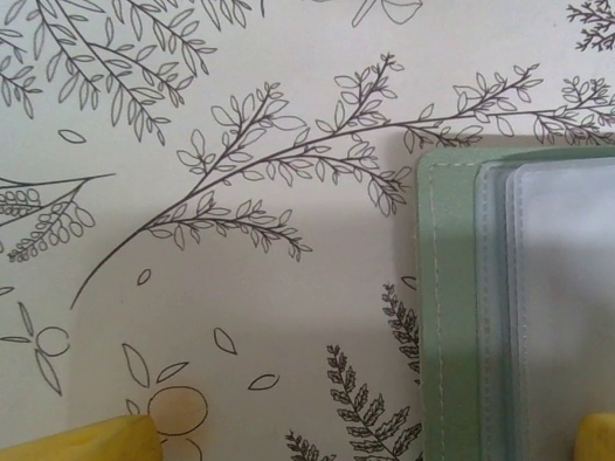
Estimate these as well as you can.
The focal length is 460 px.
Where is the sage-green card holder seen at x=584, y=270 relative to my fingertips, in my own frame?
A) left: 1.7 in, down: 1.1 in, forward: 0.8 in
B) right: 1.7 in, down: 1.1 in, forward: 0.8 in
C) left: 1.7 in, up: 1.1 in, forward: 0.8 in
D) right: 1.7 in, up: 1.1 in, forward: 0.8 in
D
